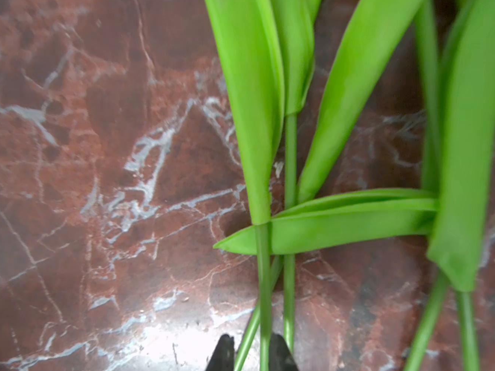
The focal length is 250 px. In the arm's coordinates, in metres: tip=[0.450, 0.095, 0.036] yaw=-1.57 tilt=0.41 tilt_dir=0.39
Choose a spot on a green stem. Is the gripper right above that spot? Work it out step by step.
Green stem: pixel (439, 291)
Where the gripper would land: (253, 310)
Offset right in the picture ~ 0.079 m
Offset up in the picture ~ 0.014 m
Picture right, in the arm's axes = (cos(yaw), sin(yaw)) = (cos(-1.57), sin(-1.57)) = (0.001, -1.000)
Picture up, in the arm's axes = (-sin(yaw), cos(yaw)) = (1.000, 0.001)
Move = offset right * picture right + offset up * picture up = 0.079 * (0.001, -1.000) + 0.014 * (1.000, 0.001) = (0.014, -0.079) m
Goal = tip + move = (0.450, 0.095) + (0.014, -0.079) = (0.464, 0.016) m
Length of the move = sqrt(0.014**2 + (-0.079)**2) = 0.080 m
Lined up (within 0.02 m)? 0.080 >= 0.02, so no
